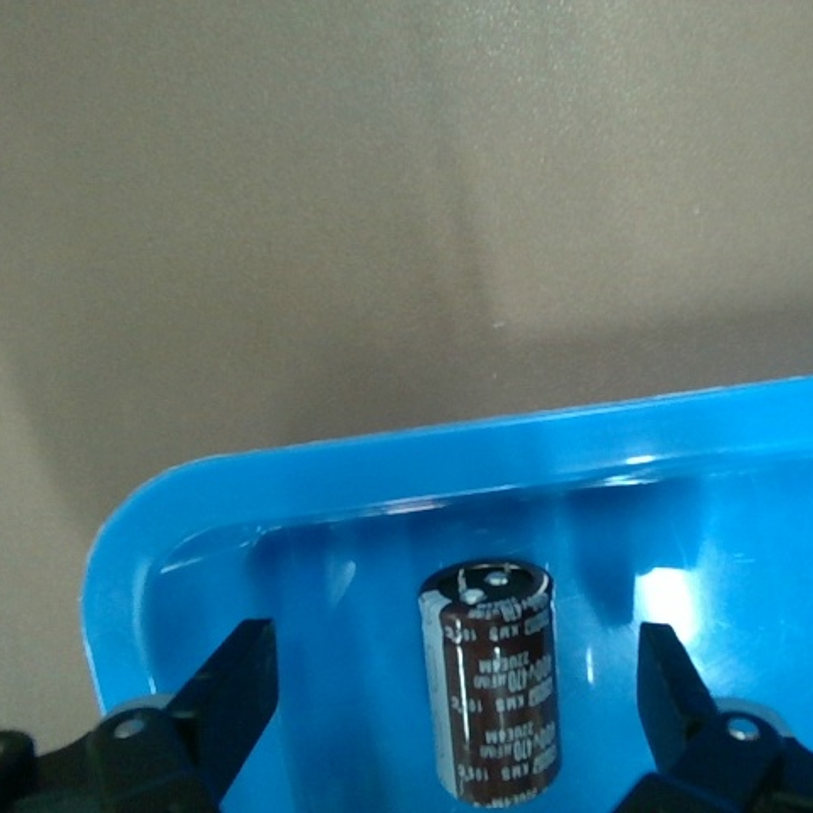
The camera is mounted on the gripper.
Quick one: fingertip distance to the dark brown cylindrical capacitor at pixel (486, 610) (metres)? Around 0.037 metres, I'd say.
